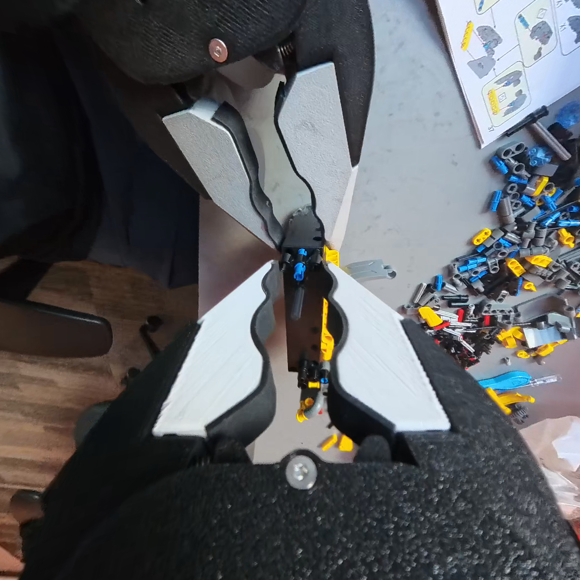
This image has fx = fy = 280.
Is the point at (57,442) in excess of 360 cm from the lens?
no
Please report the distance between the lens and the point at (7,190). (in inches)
approximately 9.4 in
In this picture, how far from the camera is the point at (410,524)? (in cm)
approximately 4.4 cm
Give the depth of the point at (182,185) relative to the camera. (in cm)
approximately 34.2 cm
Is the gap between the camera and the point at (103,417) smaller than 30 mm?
no
